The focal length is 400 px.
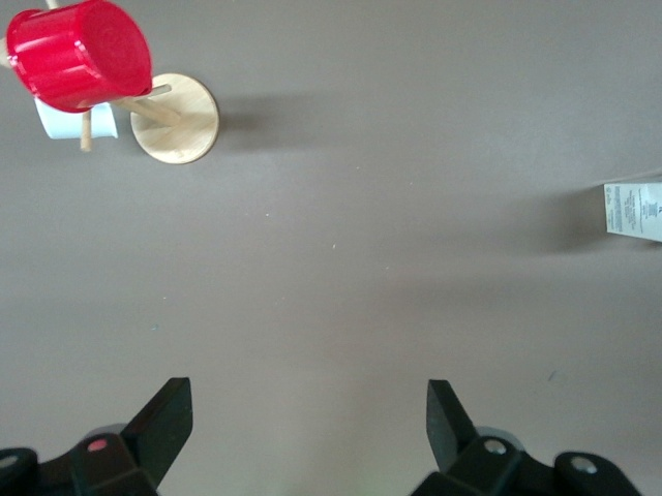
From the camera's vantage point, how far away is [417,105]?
555 millimetres

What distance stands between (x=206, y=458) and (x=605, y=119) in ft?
2.565

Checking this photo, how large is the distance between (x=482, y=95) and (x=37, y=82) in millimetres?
504

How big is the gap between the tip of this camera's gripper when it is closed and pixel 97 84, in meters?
0.268

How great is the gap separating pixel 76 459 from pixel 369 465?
0.614 meters

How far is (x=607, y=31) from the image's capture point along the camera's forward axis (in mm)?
535

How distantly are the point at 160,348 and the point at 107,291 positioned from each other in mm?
118

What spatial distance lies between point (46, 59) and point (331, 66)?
1.187ft

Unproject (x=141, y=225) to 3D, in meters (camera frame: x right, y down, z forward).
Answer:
(-0.285, -0.039, 0.588)

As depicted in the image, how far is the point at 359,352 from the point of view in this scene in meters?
0.607

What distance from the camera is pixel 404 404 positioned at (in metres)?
0.616

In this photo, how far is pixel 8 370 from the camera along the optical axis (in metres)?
0.626

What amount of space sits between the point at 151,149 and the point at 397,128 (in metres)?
0.347

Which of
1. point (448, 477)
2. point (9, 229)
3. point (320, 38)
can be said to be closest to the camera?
point (448, 477)

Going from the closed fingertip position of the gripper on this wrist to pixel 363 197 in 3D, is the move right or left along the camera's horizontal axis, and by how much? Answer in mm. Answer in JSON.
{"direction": "right", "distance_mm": 52}

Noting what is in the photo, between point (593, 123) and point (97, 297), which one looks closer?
point (593, 123)

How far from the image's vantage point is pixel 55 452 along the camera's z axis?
0.640m

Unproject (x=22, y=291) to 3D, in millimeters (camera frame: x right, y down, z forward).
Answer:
(-477, 60, 608)

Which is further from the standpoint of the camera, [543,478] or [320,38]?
[320,38]

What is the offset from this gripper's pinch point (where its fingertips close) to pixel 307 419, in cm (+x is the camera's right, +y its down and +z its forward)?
(-3.1, 19.8, 45.9)

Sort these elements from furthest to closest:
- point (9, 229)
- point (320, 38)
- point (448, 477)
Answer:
point (9, 229) > point (320, 38) > point (448, 477)

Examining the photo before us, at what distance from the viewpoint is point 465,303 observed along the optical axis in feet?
1.944

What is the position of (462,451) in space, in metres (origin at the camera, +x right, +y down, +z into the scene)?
(0.036, 0.055, 0.110)

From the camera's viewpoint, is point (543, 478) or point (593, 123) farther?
point (593, 123)

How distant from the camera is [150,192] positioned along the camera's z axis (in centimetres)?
58.1

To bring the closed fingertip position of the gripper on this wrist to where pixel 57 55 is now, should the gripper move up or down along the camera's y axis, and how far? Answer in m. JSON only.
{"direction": "up", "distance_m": 0.196}

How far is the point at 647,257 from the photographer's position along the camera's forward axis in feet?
1.891
